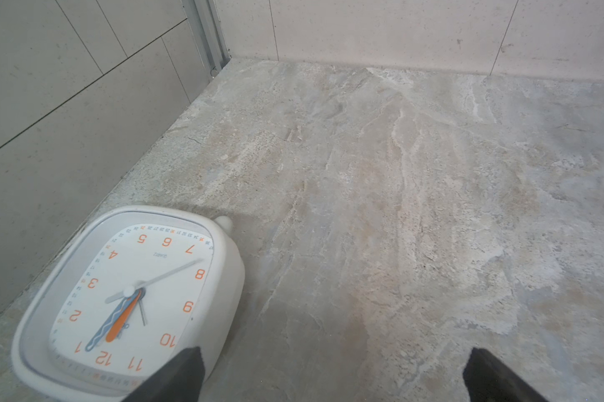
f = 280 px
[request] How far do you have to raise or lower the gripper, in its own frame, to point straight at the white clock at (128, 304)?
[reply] 2.1 centimeters down
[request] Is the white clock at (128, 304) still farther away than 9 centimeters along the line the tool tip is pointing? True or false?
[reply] false
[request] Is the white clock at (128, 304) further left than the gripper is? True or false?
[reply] true
